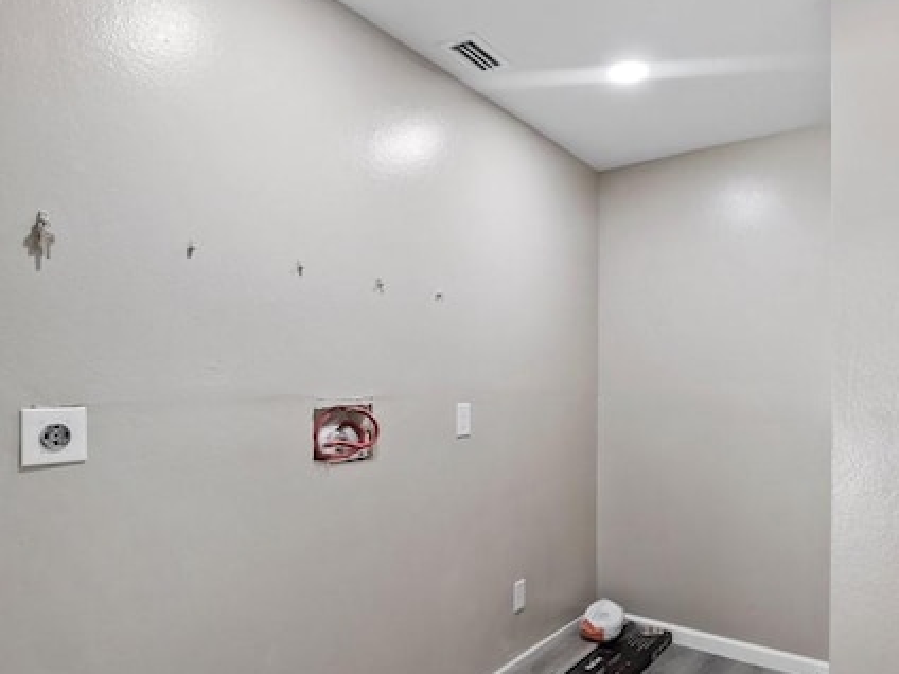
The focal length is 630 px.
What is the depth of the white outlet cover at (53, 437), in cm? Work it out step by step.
Opposite edges: (19, 437), (87, 437)
Actual span ≈ 14.1 cm
Span in the image = 87 - 19 = 68 px
Distance from the camera = focal length × actual span / span in the image = 630 × 14.1 / 68 = 130.6 cm
